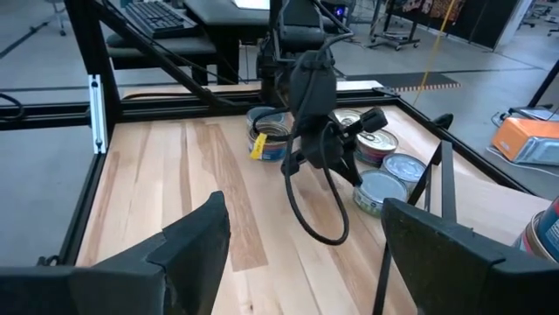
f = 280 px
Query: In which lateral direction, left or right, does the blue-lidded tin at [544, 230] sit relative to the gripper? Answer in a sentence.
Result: Aligning the TCP with the blue-lidded tin at [544, 230] requires a shift to the right.
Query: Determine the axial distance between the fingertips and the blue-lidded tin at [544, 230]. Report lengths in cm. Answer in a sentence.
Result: The axial distance from the jaws to the blue-lidded tin at [544, 230] is 6.8 centimetres.
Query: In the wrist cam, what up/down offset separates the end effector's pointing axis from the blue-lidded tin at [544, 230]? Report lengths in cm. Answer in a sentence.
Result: On the wrist cam picture, the blue-lidded tin at [544, 230] is away from where the fingers aim, vertically, by 5.9 centimetres down.
